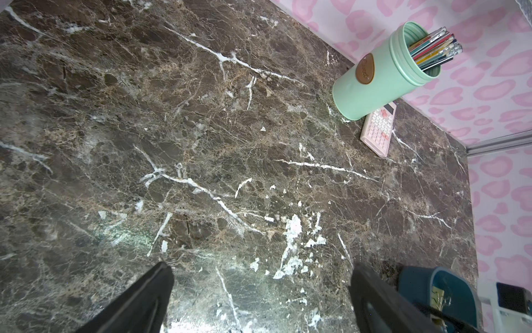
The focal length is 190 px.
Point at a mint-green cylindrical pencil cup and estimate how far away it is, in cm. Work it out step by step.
Location: (374, 84)
Endpoints: (371, 52), (398, 97)
Size in the image = √((398 - 371)² + (97 - 52)²) = 52 px
Actual size ≈ 9.5 cm
Depth = focal length · actual size / size in the image = 190 · 9.5 / 52 = 34.7 cm
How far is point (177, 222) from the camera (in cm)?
26.1
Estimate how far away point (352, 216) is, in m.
0.387
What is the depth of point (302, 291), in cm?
31.2
